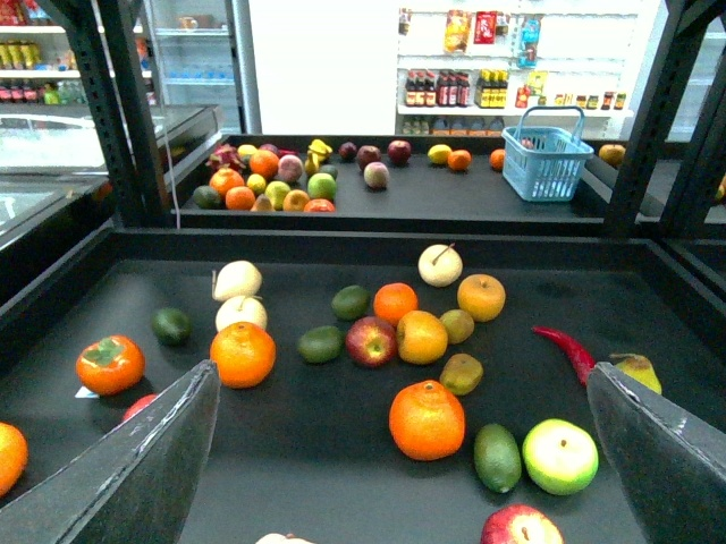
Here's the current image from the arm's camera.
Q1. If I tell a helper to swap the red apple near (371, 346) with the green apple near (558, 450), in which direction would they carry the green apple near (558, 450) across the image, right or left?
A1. Left.

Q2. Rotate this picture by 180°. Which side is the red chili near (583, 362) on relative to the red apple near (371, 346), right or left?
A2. Left.

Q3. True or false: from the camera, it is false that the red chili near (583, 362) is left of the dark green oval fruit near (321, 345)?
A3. True.

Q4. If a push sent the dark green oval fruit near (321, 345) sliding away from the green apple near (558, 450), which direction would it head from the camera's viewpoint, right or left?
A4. Left.

